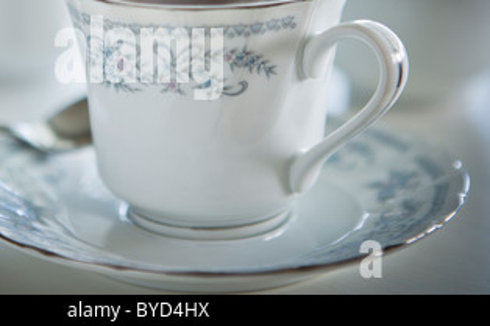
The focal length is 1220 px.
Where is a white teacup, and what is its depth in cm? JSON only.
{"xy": [225, 94], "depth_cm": 35.1}
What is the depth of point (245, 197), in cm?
35.9
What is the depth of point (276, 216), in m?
0.372
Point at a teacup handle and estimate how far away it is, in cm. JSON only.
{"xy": [370, 109], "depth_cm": 34.8}
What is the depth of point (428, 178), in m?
0.381
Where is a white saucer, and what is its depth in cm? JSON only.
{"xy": [134, 255], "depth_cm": 35.5}
